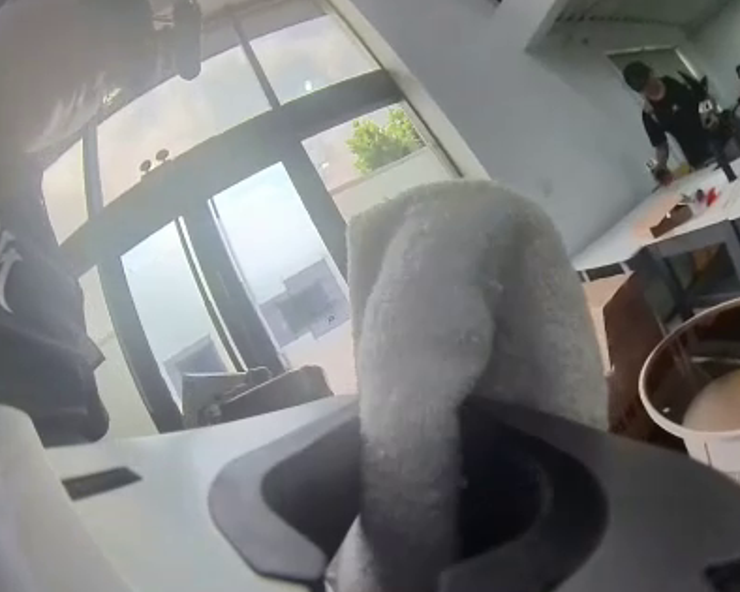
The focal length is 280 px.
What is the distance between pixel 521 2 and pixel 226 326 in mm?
3432

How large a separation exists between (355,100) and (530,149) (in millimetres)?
1439

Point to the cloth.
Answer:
(449,378)

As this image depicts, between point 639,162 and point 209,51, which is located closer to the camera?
point 639,162

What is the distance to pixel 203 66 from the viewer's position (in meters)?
1.999

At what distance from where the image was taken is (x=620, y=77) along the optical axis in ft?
5.868

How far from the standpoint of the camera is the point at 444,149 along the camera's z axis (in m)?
1.941

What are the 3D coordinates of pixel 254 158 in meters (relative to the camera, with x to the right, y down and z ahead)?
(-0.890, -0.997, 1.926)

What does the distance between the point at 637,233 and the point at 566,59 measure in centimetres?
231.6

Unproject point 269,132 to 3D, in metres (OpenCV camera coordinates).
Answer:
(-0.808, -1.230, 1.938)

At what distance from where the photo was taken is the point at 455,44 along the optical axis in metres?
1.718

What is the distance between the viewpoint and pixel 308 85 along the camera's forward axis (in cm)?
199.2

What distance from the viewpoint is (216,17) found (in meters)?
2.060

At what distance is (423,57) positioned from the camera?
1698 millimetres

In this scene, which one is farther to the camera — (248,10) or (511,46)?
(248,10)

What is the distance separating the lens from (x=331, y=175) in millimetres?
1973

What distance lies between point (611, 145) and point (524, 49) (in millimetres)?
1180
